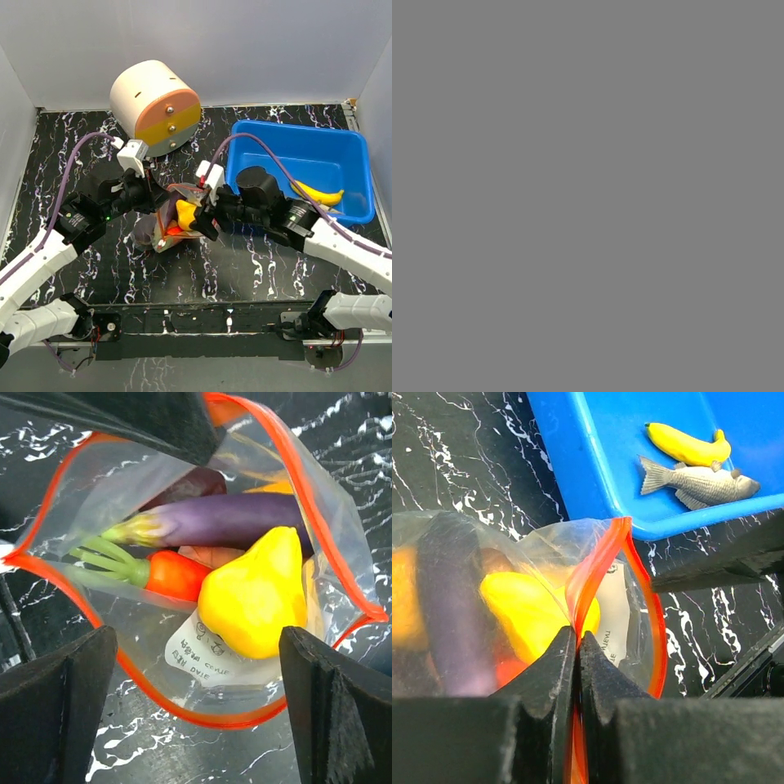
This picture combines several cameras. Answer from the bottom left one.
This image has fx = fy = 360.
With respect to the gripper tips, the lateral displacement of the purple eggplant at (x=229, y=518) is 2.0 centimetres right.
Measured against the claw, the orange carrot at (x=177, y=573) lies left.
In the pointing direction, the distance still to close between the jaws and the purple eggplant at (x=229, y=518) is 11.8 centimetres.
